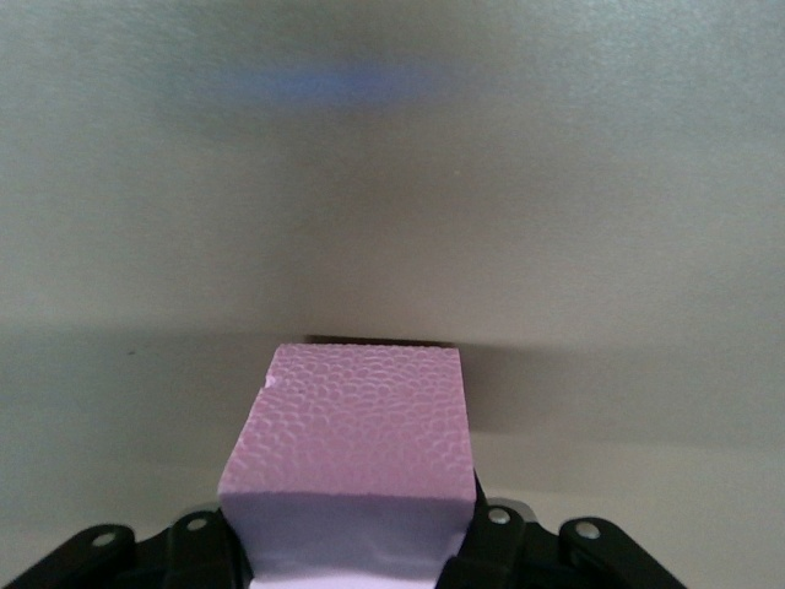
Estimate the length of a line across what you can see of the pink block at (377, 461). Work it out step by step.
Real size ~ 6.0 cm
Edges: (228, 461), (471, 461)
Apparent size = 471 - 228 = 243 px
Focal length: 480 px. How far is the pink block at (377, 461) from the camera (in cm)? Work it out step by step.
Distance = focal length * real size / apparent size = 480 * 6.0 / 243 = 11.9 cm
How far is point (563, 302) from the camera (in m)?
0.15
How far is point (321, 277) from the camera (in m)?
0.16
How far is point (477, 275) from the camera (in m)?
0.15
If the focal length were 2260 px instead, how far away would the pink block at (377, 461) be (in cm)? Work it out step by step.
Distance = focal length * real size / apparent size = 2260 * 6.0 / 243 = 55.8 cm
